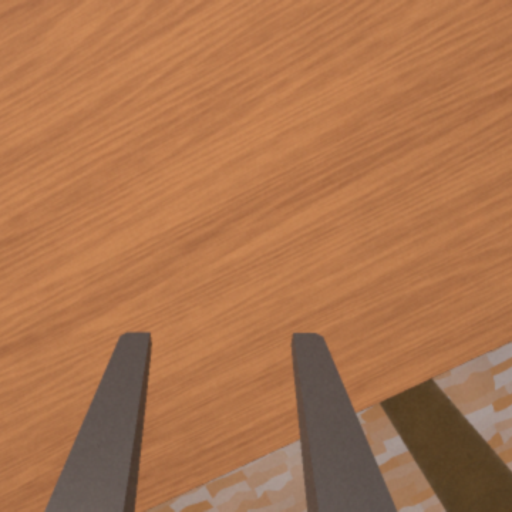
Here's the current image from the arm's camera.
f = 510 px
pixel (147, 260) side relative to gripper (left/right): Left.
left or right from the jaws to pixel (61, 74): Left.
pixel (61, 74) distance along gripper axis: 11 centimeters.
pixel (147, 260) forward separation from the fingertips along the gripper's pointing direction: 7 centimeters.
